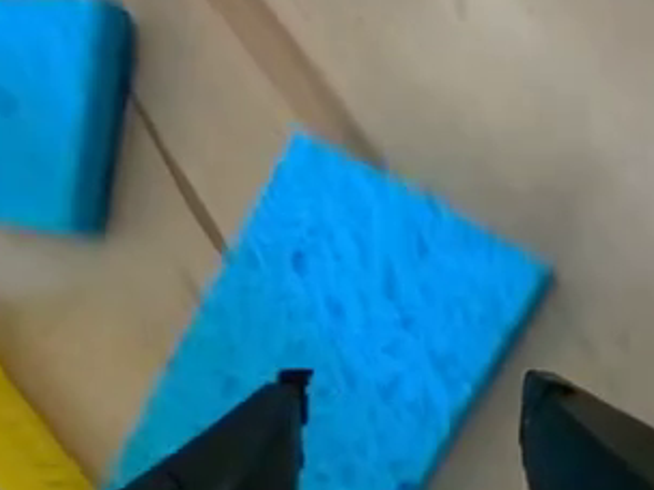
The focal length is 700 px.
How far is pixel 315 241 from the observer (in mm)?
142

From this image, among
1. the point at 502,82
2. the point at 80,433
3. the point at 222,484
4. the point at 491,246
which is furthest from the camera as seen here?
the point at 80,433

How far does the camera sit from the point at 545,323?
0.135 meters

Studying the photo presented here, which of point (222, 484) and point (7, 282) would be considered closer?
point (222, 484)

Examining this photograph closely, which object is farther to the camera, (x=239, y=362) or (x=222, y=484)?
(x=239, y=362)

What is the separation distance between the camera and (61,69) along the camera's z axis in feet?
0.592

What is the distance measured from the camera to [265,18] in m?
0.173

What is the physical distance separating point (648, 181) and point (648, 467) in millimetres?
74

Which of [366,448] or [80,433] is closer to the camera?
[366,448]

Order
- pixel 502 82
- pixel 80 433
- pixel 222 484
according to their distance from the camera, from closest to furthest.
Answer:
1. pixel 222 484
2. pixel 502 82
3. pixel 80 433

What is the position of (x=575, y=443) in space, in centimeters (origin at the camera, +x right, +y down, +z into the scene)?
(3.0, 2.4, 8.3)

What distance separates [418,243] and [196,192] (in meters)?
0.068

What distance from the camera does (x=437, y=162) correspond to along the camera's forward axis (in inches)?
5.88

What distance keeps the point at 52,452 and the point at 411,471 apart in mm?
103

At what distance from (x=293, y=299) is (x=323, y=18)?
69 millimetres

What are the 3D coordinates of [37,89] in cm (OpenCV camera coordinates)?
(-7.4, -4.0, 18.3)

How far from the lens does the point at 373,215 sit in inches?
5.36

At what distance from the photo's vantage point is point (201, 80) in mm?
180

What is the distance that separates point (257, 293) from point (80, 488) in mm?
75

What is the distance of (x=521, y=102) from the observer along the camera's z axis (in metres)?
0.143

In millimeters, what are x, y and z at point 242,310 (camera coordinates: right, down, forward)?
(-18, 14, 148)

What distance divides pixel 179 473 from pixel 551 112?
0.342ft

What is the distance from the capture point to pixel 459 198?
146mm
